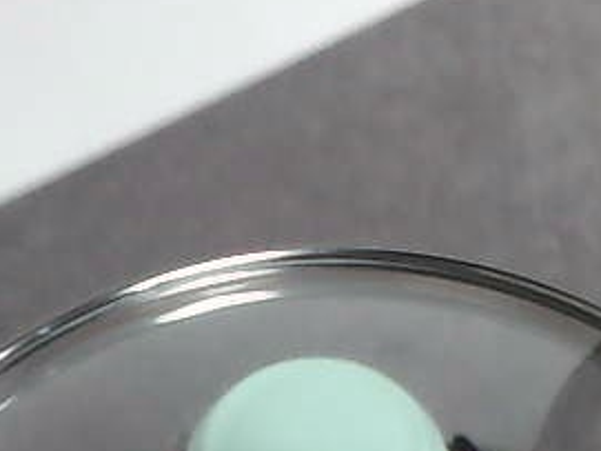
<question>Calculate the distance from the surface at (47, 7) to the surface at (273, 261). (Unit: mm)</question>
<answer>Roughly 381 mm.</answer>
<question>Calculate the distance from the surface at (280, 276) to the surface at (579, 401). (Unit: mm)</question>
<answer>Roughly 60 mm.</answer>
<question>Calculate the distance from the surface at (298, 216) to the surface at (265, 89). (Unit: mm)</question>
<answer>Roughly 139 mm.</answer>
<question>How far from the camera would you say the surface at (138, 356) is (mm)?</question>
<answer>Roughly 183 mm.</answer>
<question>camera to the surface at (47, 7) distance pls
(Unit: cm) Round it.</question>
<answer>Roughly 53 cm.</answer>
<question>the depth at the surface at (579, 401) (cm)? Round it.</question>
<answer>Roughly 18 cm.</answer>
